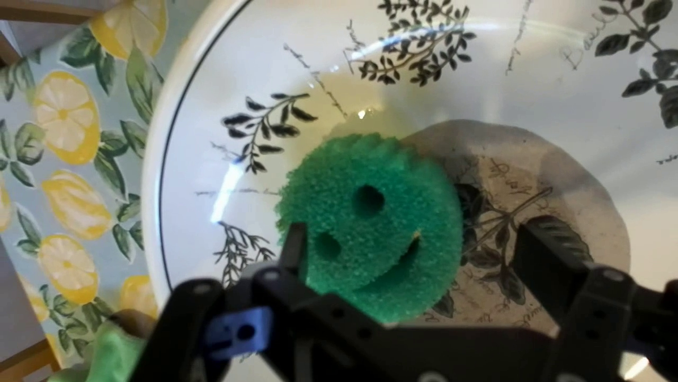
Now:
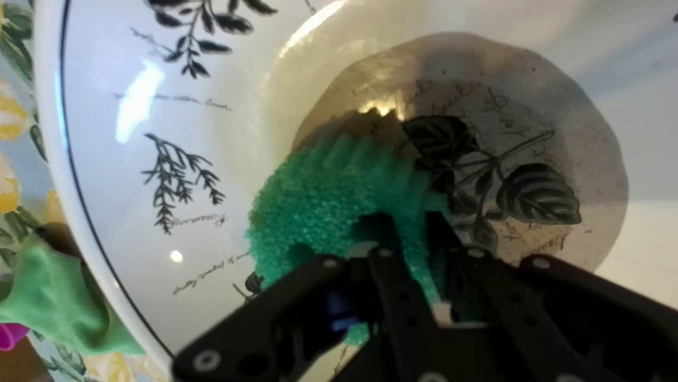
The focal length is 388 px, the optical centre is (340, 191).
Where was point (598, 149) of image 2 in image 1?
[592, 198]
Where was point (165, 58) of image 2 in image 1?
[234, 161]
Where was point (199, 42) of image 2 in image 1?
[259, 146]
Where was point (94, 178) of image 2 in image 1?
[177, 260]
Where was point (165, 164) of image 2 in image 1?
[231, 245]
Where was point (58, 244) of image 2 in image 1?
[129, 329]
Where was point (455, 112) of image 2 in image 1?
[467, 180]
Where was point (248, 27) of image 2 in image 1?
[296, 132]
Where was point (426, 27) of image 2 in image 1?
[434, 118]
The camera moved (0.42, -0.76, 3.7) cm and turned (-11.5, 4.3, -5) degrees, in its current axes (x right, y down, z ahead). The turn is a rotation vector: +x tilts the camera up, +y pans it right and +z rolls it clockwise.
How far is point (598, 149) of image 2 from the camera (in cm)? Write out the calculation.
In image 1: (592, 198)
Lens distortion: small
With the camera's turn undone = (592, 198) rotated by (11.5, -4.3, 5) degrees = (557, 141)
Disparity in x = 557 − 598 = -41 px
Pixels from centre = 557 − 340 = 217 px
Depth = (focal length × move right − pixels from centre × move ahead) ÷ disparity = (388 × 0.42 − 217 × 3.7) ÷ (-41) = (162.96 − 802.9) ÷ (-41) = -639.94 ÷ (-41) = 15.6 cm
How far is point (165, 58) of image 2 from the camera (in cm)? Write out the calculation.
In image 1: (234, 161)
Lens distortion: small
With the camera's turn undone = (234, 161) rotated by (11.5, -4.3, 5) degrees = (204, 67)
Disparity in x = 204 − 165 = 39 px
Pixels from centre = 204 − 340 = -136 px
Depth = (focal length × move right − pixels from centre × move ahead) ÷ disparity = (388 × 0.42 − (-136) × 3.7) ÷ 39 = (162.96 − (-503.2)) ÷ 39 = 666.16 ÷ 39 = 17.1 cm
